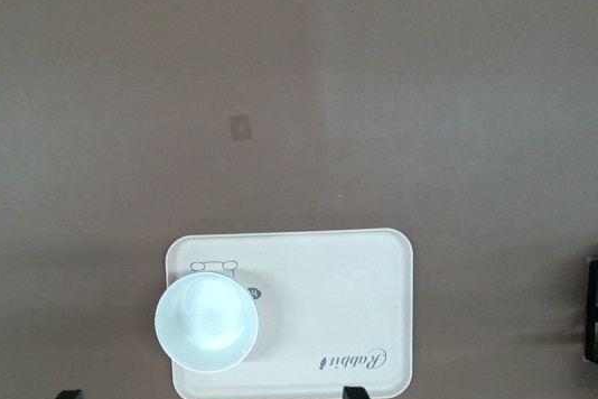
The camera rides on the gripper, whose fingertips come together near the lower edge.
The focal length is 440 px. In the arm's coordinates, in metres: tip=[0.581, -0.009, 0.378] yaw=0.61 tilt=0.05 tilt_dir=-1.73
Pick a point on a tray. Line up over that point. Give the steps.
Tray: pixel (333, 294)
Spot straight below the gripper: (245, 244)
Gap right in the image ≈ 0.109 m
Gap up in the image ≈ -0.066 m
Image right, in the arm's axes = (cos(yaw), sin(yaw)) = (cos(0.61), sin(0.61)) = (0.820, 0.573)
Image up, in the arm's axes = (-sin(yaw), cos(yaw)) = (-0.573, 0.820)
Move = gap right × image right + gap up × image up = 0.109 × (0.820, 0.573) + (-0.066) × (-0.573, 0.820) = (0.127, 0.008) m
Goal = tip + move = (0.581, -0.009) + (0.127, 0.008) = (0.708, -0.001) m
Length of the move = √(0.127² + 0.008²) = 0.127 m
Lined up before the move (within 0.02 m)? 0.127 ≥ 0.02, so no
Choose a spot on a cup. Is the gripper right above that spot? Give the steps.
Cup: pixel (206, 314)
Spot straight below the gripper: (245, 244)
Gap right in the image ≈ -0.050 m
Gap up in the image ≈ -0.085 m
Image right, in the arm's axes = (cos(yaw), sin(yaw)) = (cos(0.61), sin(0.61)) = (0.820, 0.573)
Image up, in the arm's axes = (-sin(yaw), cos(yaw)) = (-0.573, 0.820)
Move = gap right × image right + gap up × image up = -0.050 × (0.820, 0.573) + (-0.085) × (-0.573, 0.820) = (0.008, -0.098) m
Goal = tip + move = (0.581, -0.009) + (0.008, -0.098) = (0.589, -0.107) m
Length of the move = √(0.008² + (-0.098)²) = 0.098 m
Lined up (within 0.02 m)? 0.098 ≥ 0.02, so no
